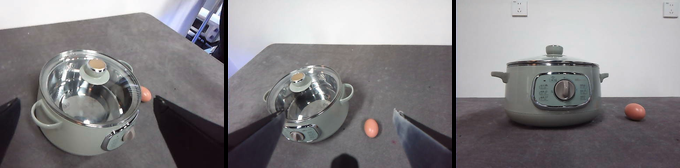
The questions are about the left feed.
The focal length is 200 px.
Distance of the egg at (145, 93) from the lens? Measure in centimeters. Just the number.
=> 62.0
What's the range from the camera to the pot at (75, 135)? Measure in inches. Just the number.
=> 15.5
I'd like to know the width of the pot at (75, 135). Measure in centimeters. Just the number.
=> 22.0
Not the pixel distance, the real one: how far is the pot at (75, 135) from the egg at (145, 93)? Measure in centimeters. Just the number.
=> 30.9
